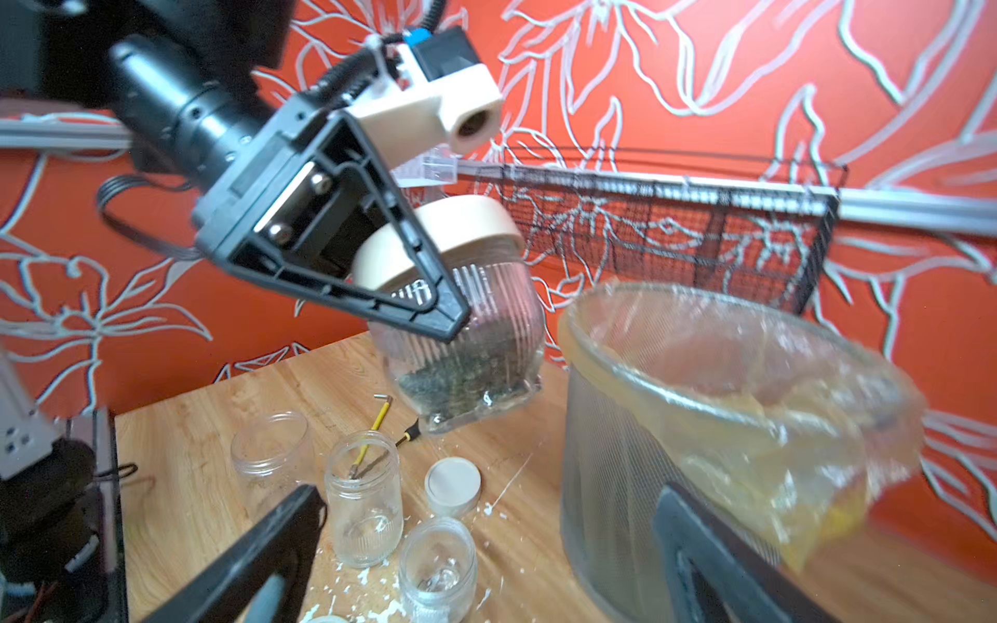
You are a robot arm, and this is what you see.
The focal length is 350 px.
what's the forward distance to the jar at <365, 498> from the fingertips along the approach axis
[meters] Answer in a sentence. The gripper's remaining advance to be level with the jar at <365, 498> is 0.182m.
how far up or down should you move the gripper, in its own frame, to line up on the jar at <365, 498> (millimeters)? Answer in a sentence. The up/down move of the end effector in its own frame that lines it up with the jar at <365, 498> is 251mm down.
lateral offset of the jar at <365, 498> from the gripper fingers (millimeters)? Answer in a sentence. The lateral shift required before the jaws line up with the jar at <365, 498> is 133mm left.
